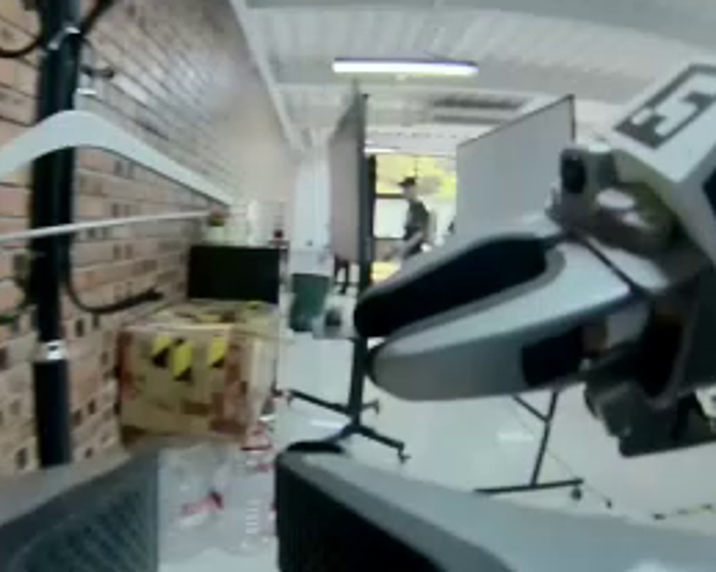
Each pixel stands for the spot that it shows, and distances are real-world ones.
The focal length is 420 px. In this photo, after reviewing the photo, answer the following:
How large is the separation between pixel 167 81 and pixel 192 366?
27.83 inches

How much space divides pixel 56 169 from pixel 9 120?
0.20 meters

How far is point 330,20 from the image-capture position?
342.6 cm

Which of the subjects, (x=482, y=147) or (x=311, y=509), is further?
(x=482, y=147)

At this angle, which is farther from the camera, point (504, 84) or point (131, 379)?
point (504, 84)

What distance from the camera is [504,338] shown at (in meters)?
0.13

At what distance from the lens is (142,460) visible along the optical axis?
0.09 m

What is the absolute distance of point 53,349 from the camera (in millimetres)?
346

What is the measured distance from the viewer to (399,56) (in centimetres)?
419.1

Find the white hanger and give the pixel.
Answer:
(67, 131)

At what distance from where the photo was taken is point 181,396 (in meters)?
0.87

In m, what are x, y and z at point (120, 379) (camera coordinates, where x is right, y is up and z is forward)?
(-0.528, -0.227, 0.832)

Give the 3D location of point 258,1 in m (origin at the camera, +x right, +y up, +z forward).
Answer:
(-0.699, 2.407, 3.006)

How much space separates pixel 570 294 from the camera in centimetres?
14.1

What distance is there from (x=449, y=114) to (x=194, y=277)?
434.9 cm

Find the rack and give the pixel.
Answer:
[56,255]

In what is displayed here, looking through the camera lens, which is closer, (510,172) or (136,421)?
(136,421)

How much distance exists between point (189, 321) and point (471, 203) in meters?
1.60

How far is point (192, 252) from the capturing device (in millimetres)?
1269
